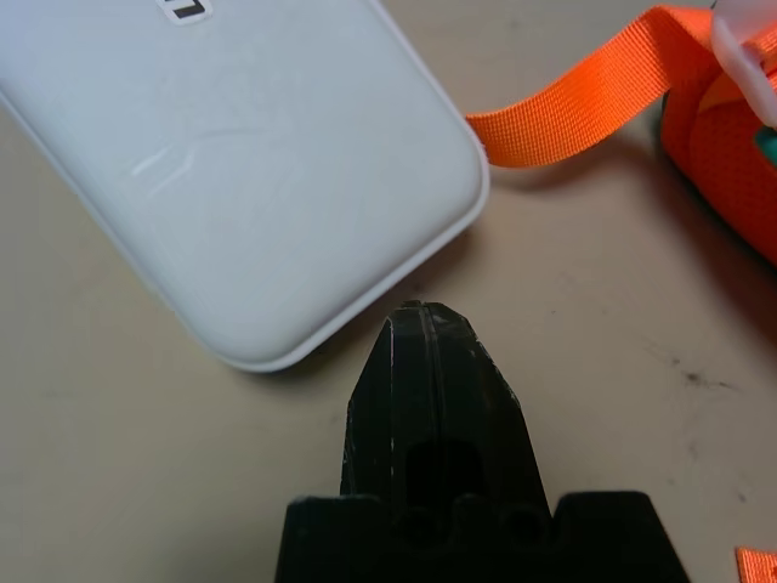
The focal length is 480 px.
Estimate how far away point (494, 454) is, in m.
0.08
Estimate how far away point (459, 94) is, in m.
0.19
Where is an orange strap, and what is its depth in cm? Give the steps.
Location: (659, 51)
Edge pixels: (585, 60), (622, 124)
Apparent size = sqrt((622 - 585)**2 + (124 - 60)**2) = 74 px
Physical size ~ 2.5 cm
Depth = focal length * physical size / apparent size = 480 * 2.5 / 74 = 16.2 cm
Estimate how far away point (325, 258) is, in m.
0.12
